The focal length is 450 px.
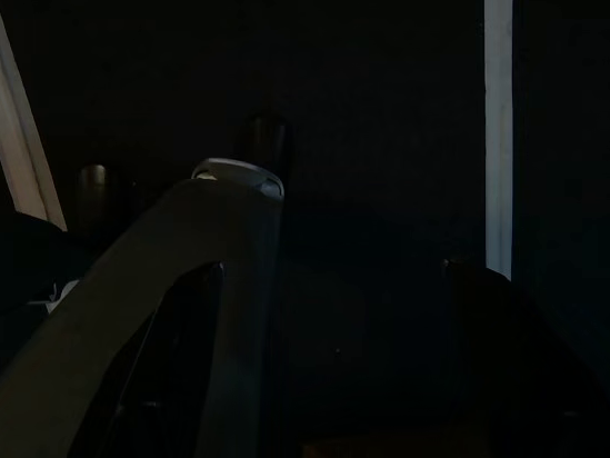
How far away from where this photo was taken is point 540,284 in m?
0.653

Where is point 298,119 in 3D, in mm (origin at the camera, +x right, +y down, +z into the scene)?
(-10, -146, 578)

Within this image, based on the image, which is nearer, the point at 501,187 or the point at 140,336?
the point at 140,336

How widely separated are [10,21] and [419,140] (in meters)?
0.550

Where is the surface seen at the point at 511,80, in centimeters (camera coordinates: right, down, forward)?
(26.9, -19.4, 56.5)

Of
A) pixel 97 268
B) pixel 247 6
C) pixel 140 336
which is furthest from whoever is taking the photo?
pixel 247 6

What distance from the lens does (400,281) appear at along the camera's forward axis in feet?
2.138

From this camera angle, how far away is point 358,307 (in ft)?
2.175

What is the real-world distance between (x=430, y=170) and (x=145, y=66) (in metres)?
0.403

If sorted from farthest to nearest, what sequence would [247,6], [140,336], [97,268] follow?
[247,6], [97,268], [140,336]

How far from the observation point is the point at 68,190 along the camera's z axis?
1.969ft

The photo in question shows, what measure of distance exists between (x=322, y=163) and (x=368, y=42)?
16.6 cm

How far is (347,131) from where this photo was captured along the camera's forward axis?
0.584 m

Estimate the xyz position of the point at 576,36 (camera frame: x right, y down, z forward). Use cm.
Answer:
(34.7, -24.7, 55.2)

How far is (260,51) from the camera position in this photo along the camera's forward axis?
1.808ft

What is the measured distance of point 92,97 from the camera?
56.3 centimetres

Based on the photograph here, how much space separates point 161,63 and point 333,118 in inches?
9.22

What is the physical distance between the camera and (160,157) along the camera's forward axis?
58.8 cm

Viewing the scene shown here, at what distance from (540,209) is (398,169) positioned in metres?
0.212

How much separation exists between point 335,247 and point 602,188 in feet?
1.257

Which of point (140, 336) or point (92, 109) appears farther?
point (92, 109)

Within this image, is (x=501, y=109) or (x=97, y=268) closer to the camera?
(x=97, y=268)

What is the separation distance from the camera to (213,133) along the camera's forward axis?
58.1 cm
